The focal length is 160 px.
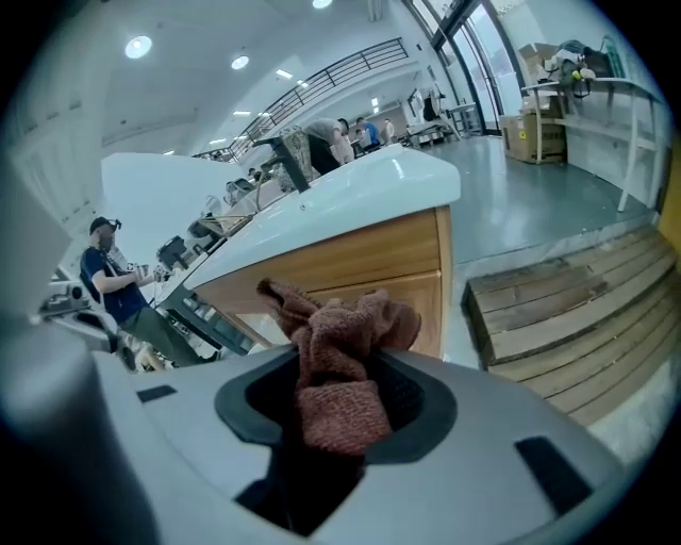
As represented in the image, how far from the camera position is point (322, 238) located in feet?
0.515

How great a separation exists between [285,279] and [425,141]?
4.762m

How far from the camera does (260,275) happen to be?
0.226 metres

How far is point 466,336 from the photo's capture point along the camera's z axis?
22.86 inches

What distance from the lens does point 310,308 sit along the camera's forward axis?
0.348 feet

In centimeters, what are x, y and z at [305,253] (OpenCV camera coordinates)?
(-3.7, -1.6, 17.7)

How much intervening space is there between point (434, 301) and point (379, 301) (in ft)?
0.427

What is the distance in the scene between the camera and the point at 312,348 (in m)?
0.084

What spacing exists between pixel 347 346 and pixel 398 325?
0.039 metres

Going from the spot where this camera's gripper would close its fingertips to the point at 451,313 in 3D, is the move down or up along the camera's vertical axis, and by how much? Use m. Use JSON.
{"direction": "down", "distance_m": 0.173}

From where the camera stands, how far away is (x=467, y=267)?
1.934ft

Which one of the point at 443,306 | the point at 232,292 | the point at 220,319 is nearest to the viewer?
the point at 443,306

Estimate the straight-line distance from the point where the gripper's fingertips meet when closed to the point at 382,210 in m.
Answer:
0.111

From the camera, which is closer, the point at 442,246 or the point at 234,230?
the point at 442,246

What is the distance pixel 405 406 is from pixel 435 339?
0.234 meters

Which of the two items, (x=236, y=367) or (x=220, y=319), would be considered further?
(x=220, y=319)

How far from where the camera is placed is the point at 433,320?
0.212m

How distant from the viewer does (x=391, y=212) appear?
12.4cm

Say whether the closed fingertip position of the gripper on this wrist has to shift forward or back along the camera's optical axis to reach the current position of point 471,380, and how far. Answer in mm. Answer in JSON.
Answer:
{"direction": "back", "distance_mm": 58}

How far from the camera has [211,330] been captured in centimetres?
84.7

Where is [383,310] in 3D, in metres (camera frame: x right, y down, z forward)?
(0.028, 0.027, 0.099)

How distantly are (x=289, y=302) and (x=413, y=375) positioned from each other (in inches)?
3.34

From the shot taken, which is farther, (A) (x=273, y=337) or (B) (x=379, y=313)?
(A) (x=273, y=337)

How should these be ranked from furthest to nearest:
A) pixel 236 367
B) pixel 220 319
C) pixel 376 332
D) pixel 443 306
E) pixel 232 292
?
pixel 220 319, pixel 232 292, pixel 443 306, pixel 376 332, pixel 236 367

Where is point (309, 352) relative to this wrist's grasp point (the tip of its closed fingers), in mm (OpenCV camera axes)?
(-10, -4, -20)

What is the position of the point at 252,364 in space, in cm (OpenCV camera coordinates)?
(-4.4, 4.9, 6.9)

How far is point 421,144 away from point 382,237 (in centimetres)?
479.2
